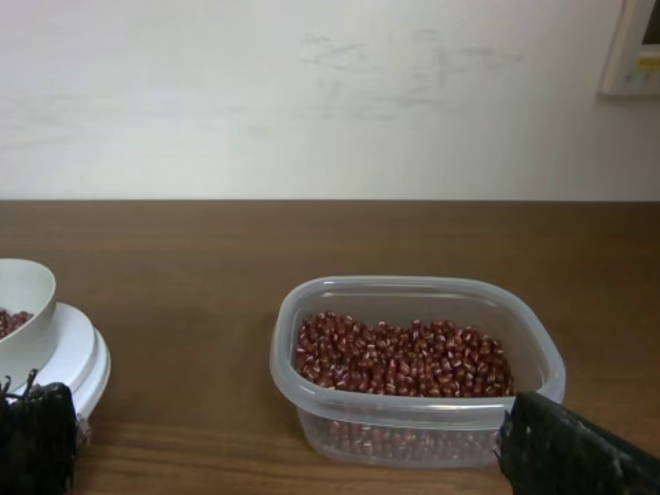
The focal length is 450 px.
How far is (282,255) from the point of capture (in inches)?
19.50

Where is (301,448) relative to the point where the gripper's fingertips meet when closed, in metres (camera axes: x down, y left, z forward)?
(0.094, 0.011, 0.189)

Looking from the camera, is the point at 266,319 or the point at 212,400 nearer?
the point at 212,400

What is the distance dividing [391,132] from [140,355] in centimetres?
40.8

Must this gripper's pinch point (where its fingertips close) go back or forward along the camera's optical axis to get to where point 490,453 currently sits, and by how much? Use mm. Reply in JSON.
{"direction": "forward", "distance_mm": 167}

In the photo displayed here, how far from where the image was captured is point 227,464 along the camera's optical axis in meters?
0.272

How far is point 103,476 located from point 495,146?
0.558 metres

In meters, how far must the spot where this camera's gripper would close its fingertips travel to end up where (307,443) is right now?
0.213

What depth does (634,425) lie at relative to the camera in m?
0.308

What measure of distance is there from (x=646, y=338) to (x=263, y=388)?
316 millimetres

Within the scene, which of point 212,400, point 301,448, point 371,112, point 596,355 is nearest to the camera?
point 301,448

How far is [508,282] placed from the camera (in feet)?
1.496

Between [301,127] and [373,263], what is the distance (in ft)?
0.716

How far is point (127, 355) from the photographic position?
351mm

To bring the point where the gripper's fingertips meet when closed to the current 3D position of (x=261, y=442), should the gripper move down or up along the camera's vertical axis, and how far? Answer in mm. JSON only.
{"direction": "down", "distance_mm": 91}

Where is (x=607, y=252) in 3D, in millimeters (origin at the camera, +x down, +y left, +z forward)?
(5, -304, 513)

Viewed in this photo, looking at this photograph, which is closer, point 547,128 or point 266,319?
point 266,319

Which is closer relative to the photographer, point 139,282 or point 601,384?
point 601,384

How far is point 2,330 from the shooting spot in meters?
0.303

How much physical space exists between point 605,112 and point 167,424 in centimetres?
60.5

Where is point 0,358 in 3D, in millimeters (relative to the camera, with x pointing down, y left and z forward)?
(64, 190, 242)

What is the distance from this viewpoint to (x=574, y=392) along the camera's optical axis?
1.088 feet

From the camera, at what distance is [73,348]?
0.301 meters

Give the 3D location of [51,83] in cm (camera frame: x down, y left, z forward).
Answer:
(-21.5, 36.3, 55.2)

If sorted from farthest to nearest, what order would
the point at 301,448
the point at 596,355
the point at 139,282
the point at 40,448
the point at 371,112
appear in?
the point at 371,112, the point at 139,282, the point at 596,355, the point at 301,448, the point at 40,448

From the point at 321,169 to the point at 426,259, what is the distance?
0.204m

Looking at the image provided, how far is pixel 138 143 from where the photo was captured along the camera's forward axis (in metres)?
0.592
